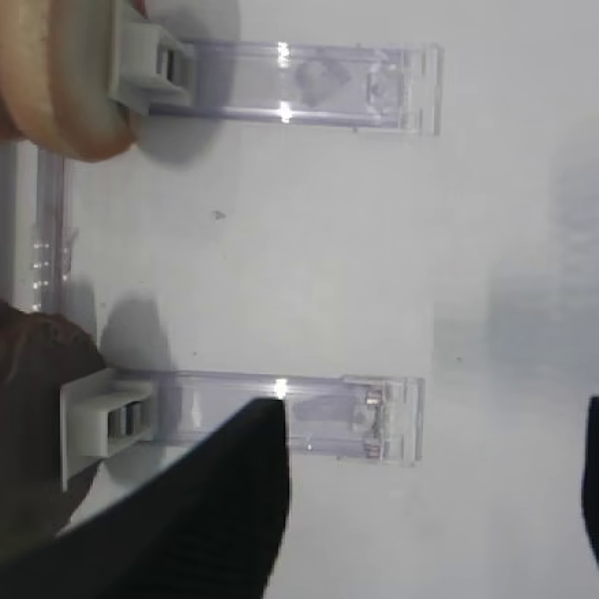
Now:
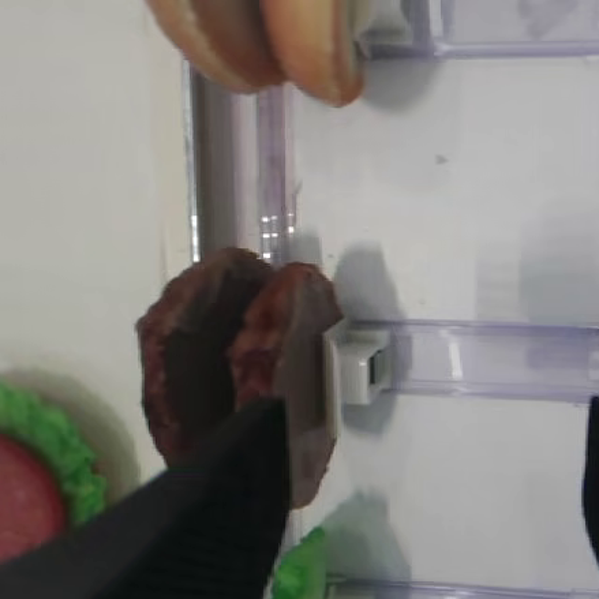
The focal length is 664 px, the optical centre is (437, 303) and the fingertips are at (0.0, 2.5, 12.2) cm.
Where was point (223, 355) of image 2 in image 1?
out of view
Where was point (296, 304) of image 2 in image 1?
[16, 357]
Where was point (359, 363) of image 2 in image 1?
[99, 415]
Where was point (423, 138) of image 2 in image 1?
[202, 194]
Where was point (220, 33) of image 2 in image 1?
out of view
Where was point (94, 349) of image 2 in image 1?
out of view
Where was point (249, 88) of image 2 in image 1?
out of view
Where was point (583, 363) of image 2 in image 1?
[348, 416]
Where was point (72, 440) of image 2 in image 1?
out of view
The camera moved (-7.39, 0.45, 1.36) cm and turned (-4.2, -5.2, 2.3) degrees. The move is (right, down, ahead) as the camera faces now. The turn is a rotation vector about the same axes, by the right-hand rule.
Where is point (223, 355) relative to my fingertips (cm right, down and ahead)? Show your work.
Same point in image 1: out of view, so can't triangulate
Depth ~ 24.3 cm
Right of the camera = (x - centre x) * depth / focal length = (223 - 437) * 24.3 / 664 = -7.8 cm
Down from the camera = (y - centre y) * depth / focal length = (355 - 303) * 24.3 / 664 = 1.9 cm
From the fingertips = (right, down, depth) - fingertips = (-7.8, 1.9, 24.3) - (0.0, 2.5, 12.2) = (-7.8, -0.6, 12.1) cm
Between the fingers? no
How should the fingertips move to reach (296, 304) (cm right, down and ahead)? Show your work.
Same point in image 1: (16, 357)
Lens distortion: small
With the camera's turn undone = (16, 357) rotated by (4.2, 5.2, -2.3) degrees = (99, 321)
Parallax in x = 99 - 296 = -197 px
Pixels from centre = 99 - 437 = -338 px
Depth = (focal length * move right - pixels from centre * move ahead) / parallax = (664 * (-7.39) - (-338) * 1.36) / (-197) = (-4906.96 - (-459.68)) / (-197) = -4447.28 / (-197) = 22.6 cm
Right of the camera = (x - centre x) * depth / focal length = (296 - 437) * 22.6 / 664 = -4.8 cm
Down from the camera = (y - centre y) * depth / focal length = (304 - 303) * 22.6 / 664 = 0.0 cm
From the fingertips = (right, down, depth) - fingertips = (-4.8, 0.0, 22.6) - (0.0, 2.5, 12.2) = (-4.8, -2.5, 10.4) cm
Between the fingers? no
